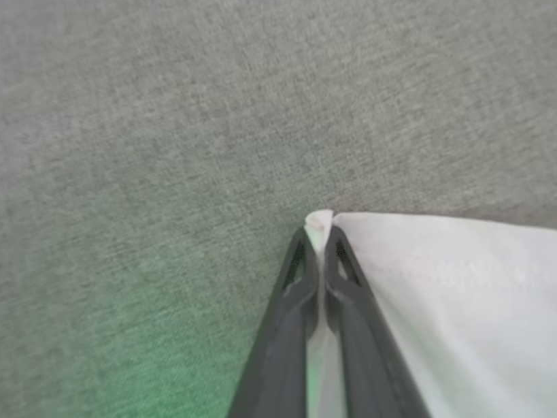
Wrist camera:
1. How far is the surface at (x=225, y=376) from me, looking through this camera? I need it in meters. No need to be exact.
Roughly 0.10 meters.
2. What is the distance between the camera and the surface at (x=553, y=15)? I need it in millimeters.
Roughly 88 millimeters.
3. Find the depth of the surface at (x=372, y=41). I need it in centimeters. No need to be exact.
Roughly 9 centimeters.
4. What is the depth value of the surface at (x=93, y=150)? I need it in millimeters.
Roughly 100 millimeters.
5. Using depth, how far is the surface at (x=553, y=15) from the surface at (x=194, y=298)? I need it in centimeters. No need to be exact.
Roughly 14 centimeters.
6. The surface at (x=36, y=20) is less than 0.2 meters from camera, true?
Yes.
